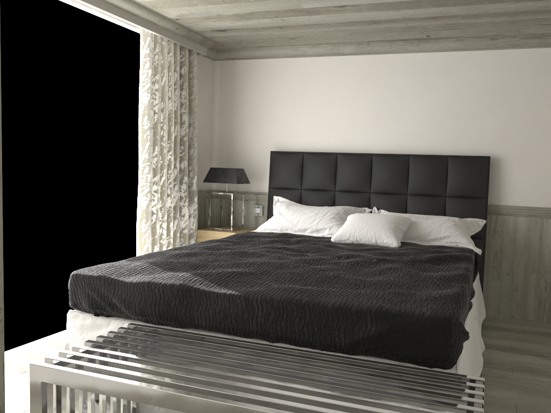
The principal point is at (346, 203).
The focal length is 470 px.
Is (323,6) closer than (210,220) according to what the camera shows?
Yes

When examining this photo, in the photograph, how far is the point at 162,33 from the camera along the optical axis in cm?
446

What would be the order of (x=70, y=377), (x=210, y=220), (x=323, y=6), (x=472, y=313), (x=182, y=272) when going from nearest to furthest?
1. (x=70, y=377)
2. (x=182, y=272)
3. (x=472, y=313)
4. (x=323, y=6)
5. (x=210, y=220)

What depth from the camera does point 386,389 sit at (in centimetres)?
189

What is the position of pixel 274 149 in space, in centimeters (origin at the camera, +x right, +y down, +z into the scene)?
(-84, -62, 547)

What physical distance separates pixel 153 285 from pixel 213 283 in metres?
0.33

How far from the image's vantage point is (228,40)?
199 inches

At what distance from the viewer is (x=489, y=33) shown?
14.7ft

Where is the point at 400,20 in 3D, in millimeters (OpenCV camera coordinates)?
(490, -1635, 4202)

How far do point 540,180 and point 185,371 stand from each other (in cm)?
382

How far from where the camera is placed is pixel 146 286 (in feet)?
8.38

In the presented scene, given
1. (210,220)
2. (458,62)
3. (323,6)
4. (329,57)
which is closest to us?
(323,6)

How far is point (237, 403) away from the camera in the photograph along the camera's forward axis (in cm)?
171

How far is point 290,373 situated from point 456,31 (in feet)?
12.0

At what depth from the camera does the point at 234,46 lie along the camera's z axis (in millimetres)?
5319

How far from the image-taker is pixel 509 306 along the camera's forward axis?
15.7 ft

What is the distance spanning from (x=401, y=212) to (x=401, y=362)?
2.81m

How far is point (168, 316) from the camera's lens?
2.51 m

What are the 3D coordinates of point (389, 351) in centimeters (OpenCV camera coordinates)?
(20, 69, 217)

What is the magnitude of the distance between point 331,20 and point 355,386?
339cm

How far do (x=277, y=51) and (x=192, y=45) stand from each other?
92 centimetres

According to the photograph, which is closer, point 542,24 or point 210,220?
point 542,24

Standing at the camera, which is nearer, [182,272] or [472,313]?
[182,272]
